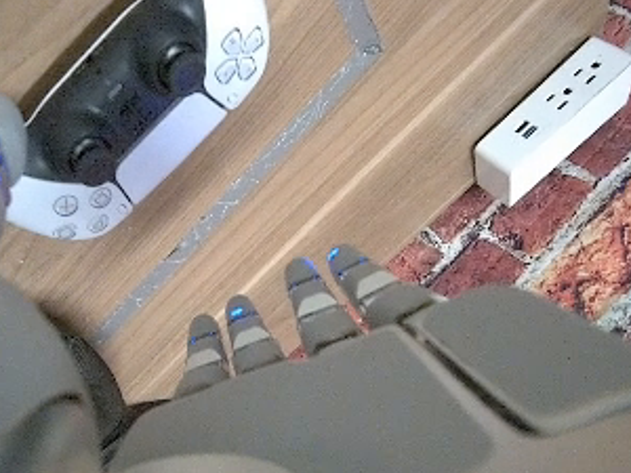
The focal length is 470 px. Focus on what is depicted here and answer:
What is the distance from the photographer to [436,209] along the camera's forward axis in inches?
22.30

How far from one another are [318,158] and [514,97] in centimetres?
23.7

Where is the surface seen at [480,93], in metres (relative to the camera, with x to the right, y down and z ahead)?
(0.138, -0.115, 0.461)

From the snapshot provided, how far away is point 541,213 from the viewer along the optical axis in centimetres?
56.3

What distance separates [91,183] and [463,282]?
1.490ft

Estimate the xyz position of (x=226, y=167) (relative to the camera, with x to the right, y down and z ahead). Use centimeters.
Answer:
(-6.2, -4.3, 31.5)

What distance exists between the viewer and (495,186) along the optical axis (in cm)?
54.5

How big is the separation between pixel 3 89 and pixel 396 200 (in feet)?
1.22

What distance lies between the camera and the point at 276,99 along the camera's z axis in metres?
0.31

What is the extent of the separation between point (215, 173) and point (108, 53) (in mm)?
135

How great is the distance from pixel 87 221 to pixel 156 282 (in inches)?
5.24

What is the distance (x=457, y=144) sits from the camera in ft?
1.63

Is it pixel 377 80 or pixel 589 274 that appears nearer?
pixel 377 80

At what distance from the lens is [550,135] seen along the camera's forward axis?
498 millimetres

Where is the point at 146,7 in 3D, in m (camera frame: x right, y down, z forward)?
(-0.069, -0.086, 0.183)

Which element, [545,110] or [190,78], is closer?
[190,78]

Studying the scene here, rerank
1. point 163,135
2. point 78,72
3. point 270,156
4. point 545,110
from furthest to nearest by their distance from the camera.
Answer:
1. point 545,110
2. point 270,156
3. point 163,135
4. point 78,72

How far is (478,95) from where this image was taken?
461 millimetres

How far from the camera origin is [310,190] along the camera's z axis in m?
0.39

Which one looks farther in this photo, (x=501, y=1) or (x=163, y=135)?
(x=501, y=1)

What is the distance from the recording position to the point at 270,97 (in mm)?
303

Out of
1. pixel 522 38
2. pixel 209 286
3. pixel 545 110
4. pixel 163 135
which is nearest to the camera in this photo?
pixel 163 135

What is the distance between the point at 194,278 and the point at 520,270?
14.02 inches
